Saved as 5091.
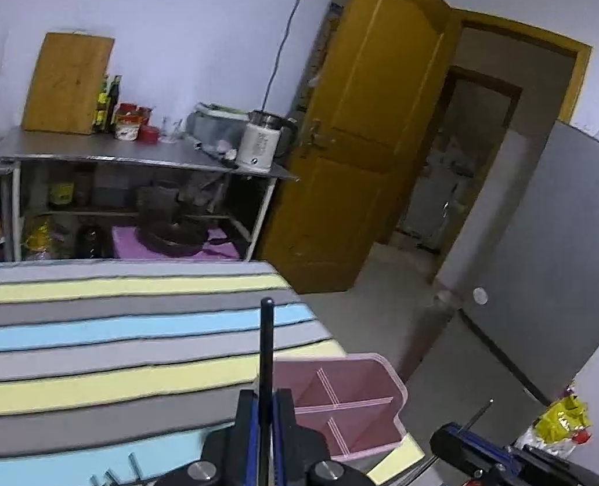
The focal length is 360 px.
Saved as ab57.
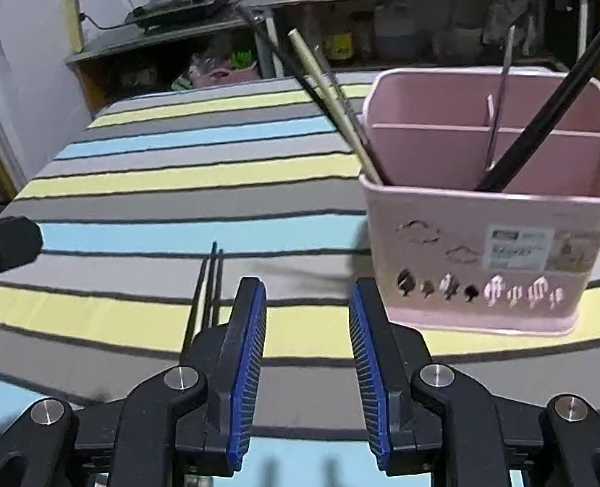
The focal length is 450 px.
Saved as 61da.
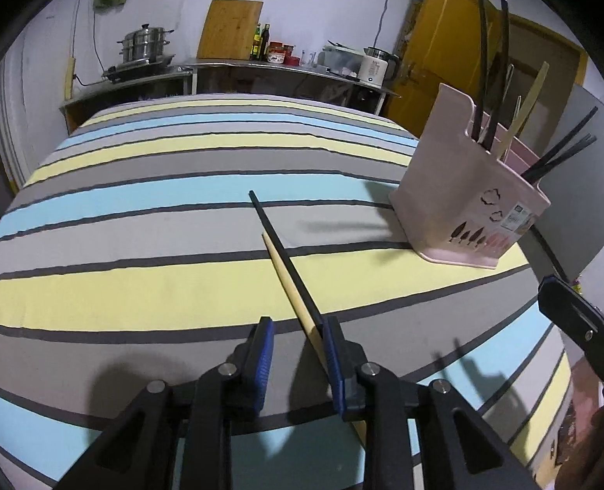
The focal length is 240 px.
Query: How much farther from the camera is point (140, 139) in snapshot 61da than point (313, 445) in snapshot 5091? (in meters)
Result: 0.16
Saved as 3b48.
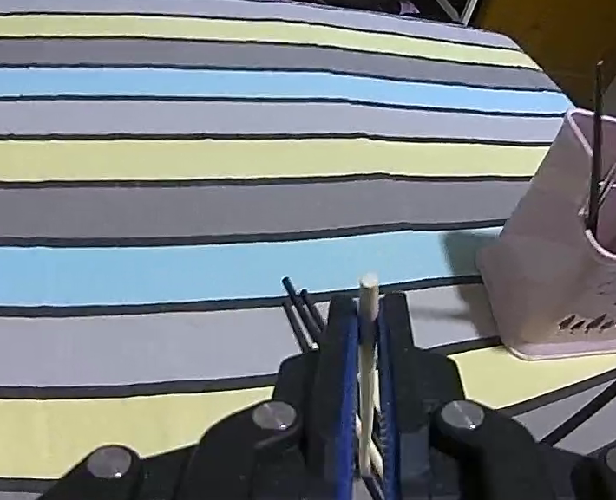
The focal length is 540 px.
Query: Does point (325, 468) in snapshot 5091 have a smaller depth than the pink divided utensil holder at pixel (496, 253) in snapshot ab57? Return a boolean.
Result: true
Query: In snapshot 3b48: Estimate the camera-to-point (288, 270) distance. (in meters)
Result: 0.35
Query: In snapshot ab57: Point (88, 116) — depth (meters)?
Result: 1.47
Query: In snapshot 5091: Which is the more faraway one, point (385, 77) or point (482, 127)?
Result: point (482, 127)
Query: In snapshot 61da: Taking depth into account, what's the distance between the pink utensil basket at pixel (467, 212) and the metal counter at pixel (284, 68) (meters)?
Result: 1.10
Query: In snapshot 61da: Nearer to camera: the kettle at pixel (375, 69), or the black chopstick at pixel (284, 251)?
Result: black chopstick
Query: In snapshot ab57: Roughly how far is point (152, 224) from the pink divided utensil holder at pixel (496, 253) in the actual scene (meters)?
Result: 0.32
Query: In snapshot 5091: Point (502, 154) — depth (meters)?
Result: 2.52
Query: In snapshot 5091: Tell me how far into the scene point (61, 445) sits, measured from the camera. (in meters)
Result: 0.26
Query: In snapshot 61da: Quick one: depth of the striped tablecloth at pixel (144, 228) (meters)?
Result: 0.15
